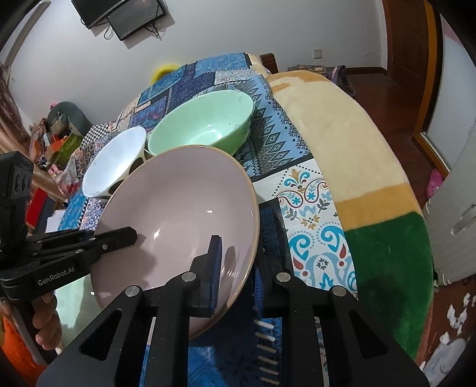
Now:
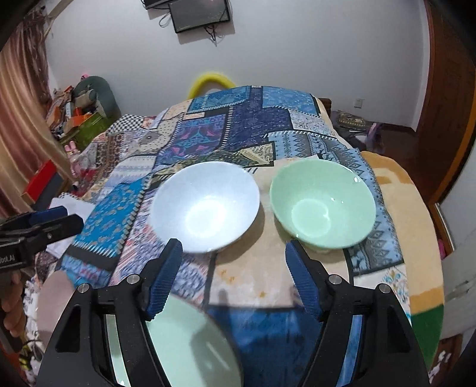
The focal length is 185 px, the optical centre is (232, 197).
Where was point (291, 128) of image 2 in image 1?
[212, 85]
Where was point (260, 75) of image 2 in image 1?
[209, 53]
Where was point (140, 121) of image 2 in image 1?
[106, 127]
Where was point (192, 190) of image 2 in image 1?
[115, 159]
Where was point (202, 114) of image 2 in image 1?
[149, 102]
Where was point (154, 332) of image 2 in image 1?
hidden
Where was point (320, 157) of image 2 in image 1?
hidden
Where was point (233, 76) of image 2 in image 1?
[181, 62]
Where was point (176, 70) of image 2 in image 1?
[131, 73]
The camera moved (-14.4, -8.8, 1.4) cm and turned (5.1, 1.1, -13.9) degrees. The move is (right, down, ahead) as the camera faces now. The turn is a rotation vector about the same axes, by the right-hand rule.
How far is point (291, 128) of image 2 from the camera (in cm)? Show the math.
In image 1: (212, 85)
Lens distortion: too large to triangulate
Estimated depth ~ 43.4 cm
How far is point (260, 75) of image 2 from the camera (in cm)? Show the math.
In image 1: (209, 53)
Lens distortion: too large to triangulate
Estimated depth ~ 116.5 cm
